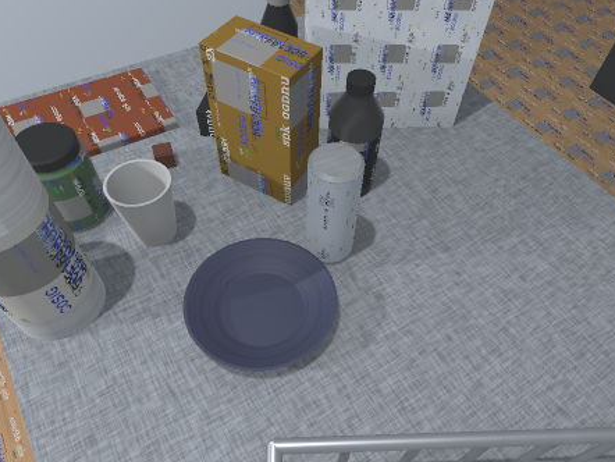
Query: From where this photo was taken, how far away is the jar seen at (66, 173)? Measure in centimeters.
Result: 49.4cm
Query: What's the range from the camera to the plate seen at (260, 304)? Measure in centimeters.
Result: 49.7cm
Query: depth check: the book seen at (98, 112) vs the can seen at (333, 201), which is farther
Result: the book
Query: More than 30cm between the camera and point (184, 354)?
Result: yes
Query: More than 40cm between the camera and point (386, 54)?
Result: yes
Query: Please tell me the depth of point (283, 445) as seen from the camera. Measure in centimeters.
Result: 30.6cm
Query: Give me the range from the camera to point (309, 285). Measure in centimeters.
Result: 50.5cm
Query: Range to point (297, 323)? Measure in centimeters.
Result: 48.4cm
